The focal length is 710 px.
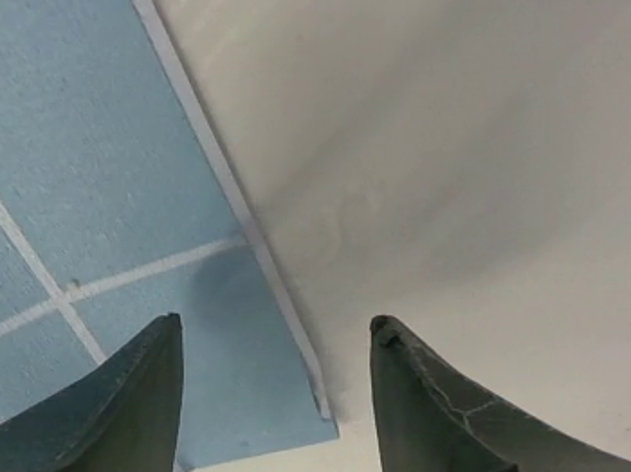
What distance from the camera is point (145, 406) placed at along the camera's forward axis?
10.6cm

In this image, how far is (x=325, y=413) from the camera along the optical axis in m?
0.18

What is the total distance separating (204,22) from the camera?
0.12 metres

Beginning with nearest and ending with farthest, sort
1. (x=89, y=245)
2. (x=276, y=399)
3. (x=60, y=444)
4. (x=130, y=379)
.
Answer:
(x=60, y=444)
(x=130, y=379)
(x=89, y=245)
(x=276, y=399)

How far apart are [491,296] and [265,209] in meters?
0.06

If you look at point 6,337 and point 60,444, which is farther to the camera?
point 6,337

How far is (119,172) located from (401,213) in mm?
58

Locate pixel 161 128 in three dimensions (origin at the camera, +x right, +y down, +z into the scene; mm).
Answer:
(-30, -21, 135)

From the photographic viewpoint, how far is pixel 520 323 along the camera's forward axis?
168 millimetres

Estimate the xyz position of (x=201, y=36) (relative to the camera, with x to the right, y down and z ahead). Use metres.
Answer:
(-0.021, -0.036, 0.126)

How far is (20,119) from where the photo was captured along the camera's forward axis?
0.13 m

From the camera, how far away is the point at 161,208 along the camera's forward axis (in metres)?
0.14

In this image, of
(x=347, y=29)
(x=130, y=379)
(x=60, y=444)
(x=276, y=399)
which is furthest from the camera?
(x=276, y=399)

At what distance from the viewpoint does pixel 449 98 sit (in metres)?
0.14

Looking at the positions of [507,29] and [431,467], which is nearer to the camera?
[431,467]

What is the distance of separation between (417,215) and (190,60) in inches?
2.23

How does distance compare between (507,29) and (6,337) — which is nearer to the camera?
(507,29)

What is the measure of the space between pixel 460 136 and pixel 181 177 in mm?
56

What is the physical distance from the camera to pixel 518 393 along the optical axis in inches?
7.11

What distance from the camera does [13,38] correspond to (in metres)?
0.12

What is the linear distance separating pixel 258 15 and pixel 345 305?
0.07 metres

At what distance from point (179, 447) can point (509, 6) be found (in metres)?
0.13

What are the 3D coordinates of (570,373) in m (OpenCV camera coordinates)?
(0.064, 0.034, 0.178)
